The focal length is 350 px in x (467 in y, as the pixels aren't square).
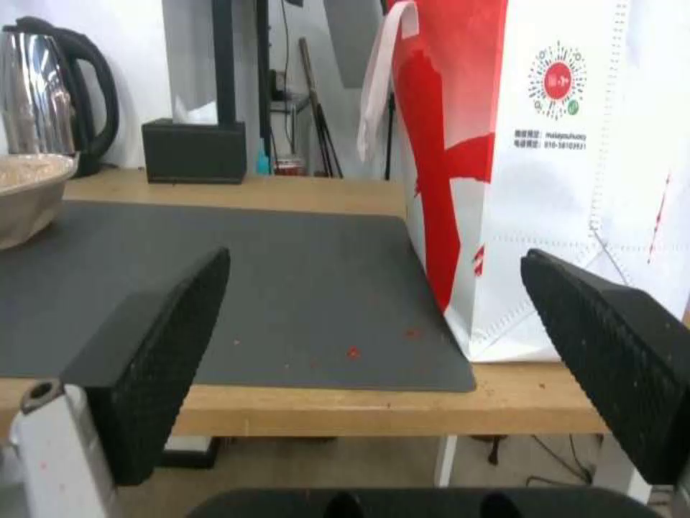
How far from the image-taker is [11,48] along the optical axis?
670mm

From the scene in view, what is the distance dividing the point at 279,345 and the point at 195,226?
12.55 inches

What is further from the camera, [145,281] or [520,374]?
[145,281]

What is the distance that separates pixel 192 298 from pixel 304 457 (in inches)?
48.02

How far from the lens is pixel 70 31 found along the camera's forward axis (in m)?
0.724

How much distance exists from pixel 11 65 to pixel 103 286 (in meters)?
0.555

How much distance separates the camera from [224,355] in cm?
31.7

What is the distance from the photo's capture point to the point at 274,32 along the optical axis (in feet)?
8.848

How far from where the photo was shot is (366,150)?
0.397 metres

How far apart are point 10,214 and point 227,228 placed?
26.6 centimetres

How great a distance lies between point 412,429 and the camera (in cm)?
28.3

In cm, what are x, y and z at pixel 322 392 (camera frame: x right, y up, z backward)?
(-2.2, -8.3, -28.7)

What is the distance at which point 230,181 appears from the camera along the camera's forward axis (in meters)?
0.803

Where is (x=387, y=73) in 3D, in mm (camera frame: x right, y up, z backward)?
(37, 134, -339)

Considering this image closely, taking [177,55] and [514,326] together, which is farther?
[177,55]

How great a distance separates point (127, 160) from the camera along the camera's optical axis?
0.873 meters

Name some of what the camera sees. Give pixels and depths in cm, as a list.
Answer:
- bag [560,180]: 28.6 cm

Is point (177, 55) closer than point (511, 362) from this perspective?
No
